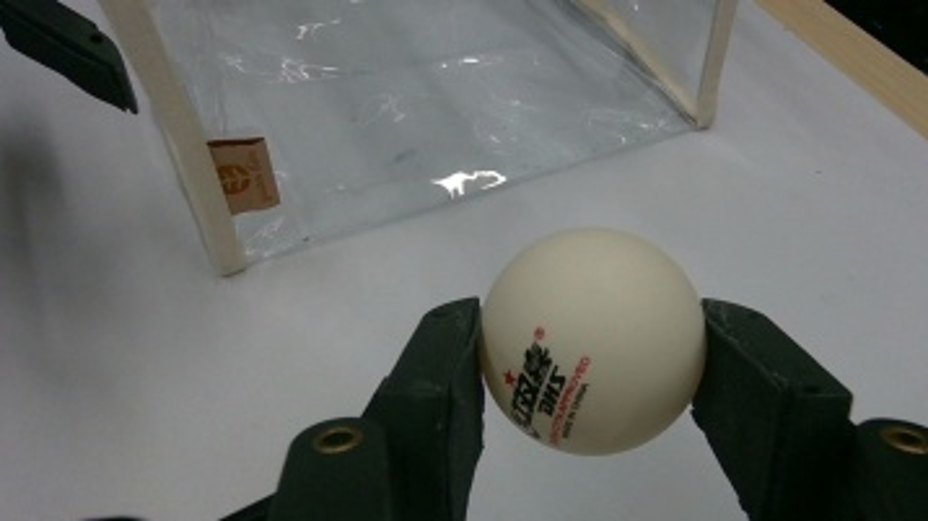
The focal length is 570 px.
**Any idea how wide the ping-pong ball is?
[1] 2 cm [2] 3 cm**
2

**The small tan label at (239,154) from the ping-pong ball at (592,343), distance?
[1] 4 cm [2] 8 cm [3] 17 cm**
3

**Which one is closer up, the ping-pong ball or the small tan label?
[1] the small tan label [2] the ping-pong ball**
2

